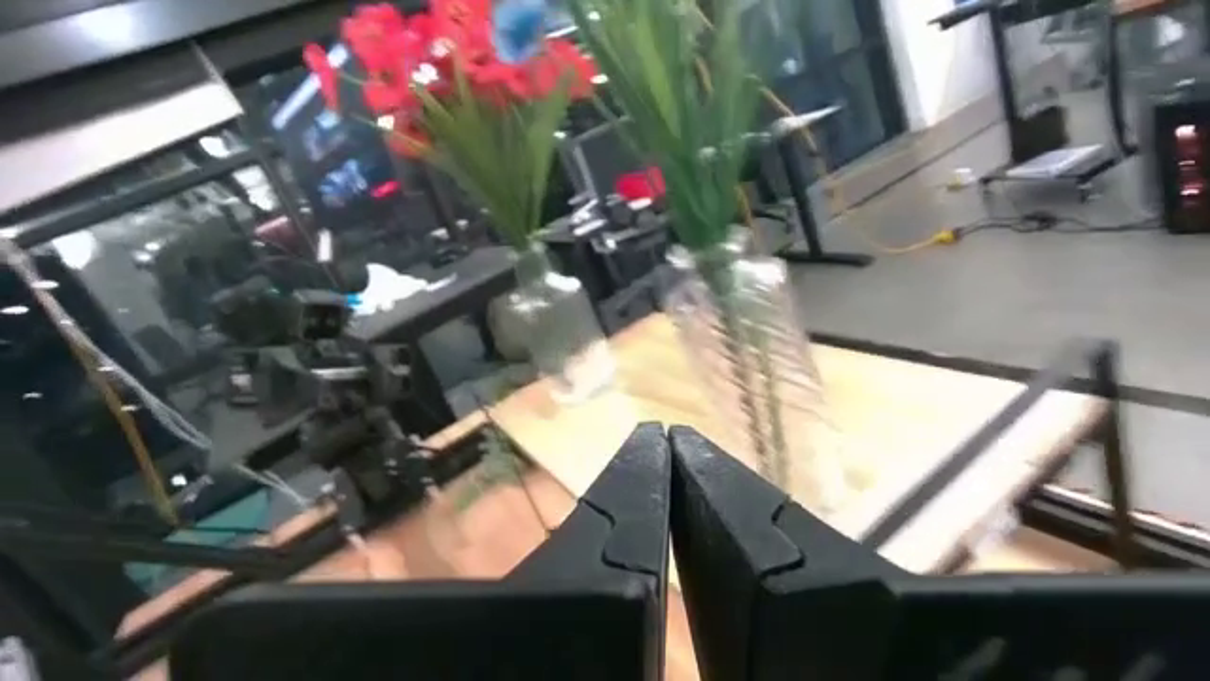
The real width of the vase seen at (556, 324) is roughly 0.062 metres.
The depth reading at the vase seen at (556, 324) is 0.482 metres.
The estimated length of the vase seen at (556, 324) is 0.128 metres.
